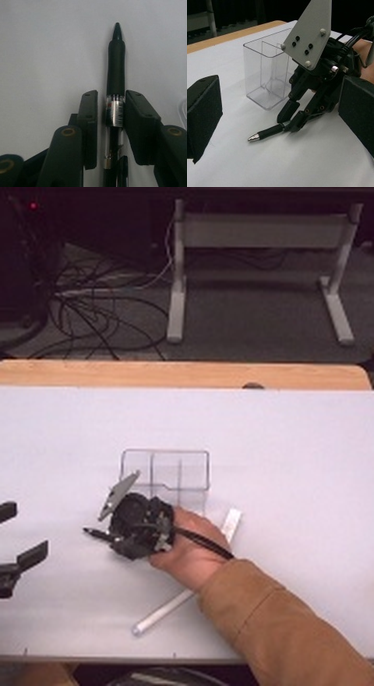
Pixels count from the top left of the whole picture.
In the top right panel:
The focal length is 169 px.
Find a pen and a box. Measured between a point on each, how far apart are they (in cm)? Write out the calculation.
Pen: at (267, 135), depth ≈ 24.7 cm
Box: at (270, 74), depth ≈ 24.8 cm
Offset across the image ≈ 8.9 cm
Depth offset = 24.8 - 24.7 = 0.1 cm
Straight-line distance = √(offset across the image² + depth offset²) = √(8.9² + 0.1²) = 8.9 cm
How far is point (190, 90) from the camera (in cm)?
8.4
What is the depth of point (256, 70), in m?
0.262
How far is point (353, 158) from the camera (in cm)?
22.8
